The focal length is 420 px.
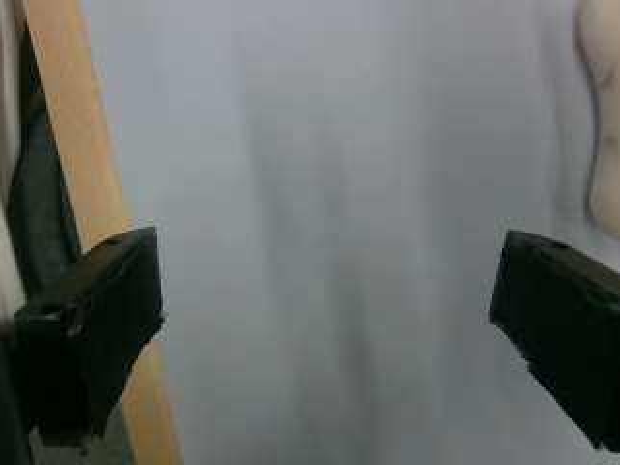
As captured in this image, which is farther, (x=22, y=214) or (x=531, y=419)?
(x=22, y=214)

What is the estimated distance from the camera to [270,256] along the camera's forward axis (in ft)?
0.559

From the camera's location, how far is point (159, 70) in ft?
0.525

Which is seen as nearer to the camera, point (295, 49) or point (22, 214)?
point (295, 49)

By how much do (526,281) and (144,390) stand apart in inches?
6.37

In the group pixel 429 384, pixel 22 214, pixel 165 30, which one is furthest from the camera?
pixel 22 214

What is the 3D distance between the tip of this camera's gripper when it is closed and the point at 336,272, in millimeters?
60

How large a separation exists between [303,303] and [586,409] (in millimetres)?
115

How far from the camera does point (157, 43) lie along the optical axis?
158 millimetres

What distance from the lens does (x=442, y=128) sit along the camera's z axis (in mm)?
162

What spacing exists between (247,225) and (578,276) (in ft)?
0.395

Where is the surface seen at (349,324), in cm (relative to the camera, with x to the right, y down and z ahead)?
(1.6, 3.8, 17.4)

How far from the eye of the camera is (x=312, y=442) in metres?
0.182

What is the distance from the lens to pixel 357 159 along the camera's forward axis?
16.5 centimetres

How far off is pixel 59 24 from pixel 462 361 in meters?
0.211

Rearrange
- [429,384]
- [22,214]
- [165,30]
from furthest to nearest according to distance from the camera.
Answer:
1. [22,214]
2. [429,384]
3. [165,30]

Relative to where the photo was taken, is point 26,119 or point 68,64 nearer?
point 68,64

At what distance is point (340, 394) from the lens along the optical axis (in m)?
0.179

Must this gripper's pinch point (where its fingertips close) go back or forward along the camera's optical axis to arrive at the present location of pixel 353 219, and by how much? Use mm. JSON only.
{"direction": "forward", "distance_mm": 55}

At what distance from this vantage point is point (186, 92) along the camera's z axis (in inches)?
6.34

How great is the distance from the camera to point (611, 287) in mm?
66

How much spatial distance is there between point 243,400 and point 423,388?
0.250 feet

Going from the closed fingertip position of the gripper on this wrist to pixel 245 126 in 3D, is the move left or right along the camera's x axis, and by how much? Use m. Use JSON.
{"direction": "left", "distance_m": 0.027}

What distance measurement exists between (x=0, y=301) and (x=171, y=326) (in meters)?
0.121

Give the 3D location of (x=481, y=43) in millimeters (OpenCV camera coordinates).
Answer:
(63, -69, 158)

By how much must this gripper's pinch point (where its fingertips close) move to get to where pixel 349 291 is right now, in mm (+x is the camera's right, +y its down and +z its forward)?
(14, 18, 60)

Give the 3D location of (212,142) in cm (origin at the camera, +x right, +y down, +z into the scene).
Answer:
(-3.9, -3.6, 16.4)
